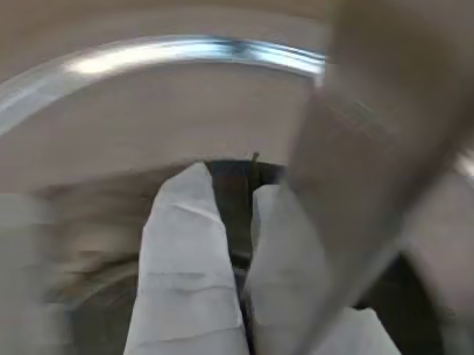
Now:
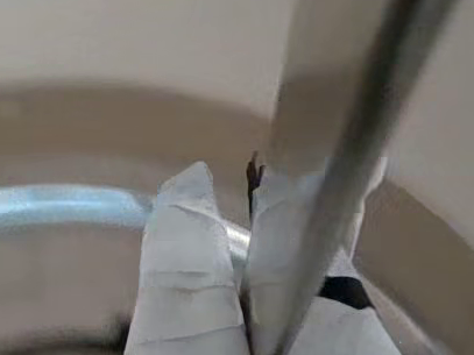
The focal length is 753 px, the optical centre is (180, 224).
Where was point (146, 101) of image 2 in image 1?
out of view
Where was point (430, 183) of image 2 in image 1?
out of view
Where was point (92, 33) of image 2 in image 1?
out of view
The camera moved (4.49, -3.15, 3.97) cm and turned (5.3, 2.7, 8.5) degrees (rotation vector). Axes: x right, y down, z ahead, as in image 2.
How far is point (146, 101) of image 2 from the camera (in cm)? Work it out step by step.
Match in image 1: out of view, so can't triangulate
Estimated depth ≈ 24.9 cm
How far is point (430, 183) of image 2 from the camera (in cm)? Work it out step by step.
Match in image 1: out of view, so can't triangulate
Estimated depth ≈ 24.2 cm
